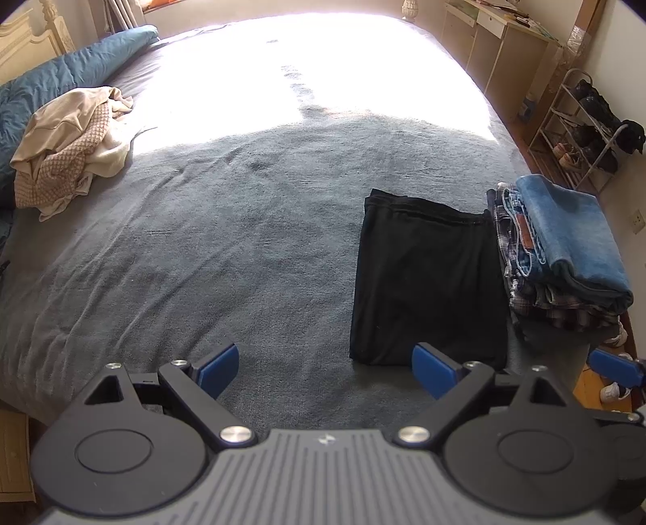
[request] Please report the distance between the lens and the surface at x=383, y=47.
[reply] Estimated at 81.8 cm.
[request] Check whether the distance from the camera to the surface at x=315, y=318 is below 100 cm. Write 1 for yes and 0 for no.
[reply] 1
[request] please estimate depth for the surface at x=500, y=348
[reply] 38.2 cm.
